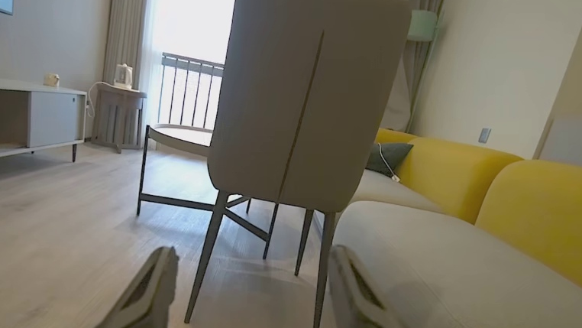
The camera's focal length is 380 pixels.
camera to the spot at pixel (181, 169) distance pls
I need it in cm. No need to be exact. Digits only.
327
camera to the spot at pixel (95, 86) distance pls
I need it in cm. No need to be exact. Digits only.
352
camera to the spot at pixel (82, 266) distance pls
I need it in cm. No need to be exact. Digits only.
124
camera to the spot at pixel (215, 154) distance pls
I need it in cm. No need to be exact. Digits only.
100
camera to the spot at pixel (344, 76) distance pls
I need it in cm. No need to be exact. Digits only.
90
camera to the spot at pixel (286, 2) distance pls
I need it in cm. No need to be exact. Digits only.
85
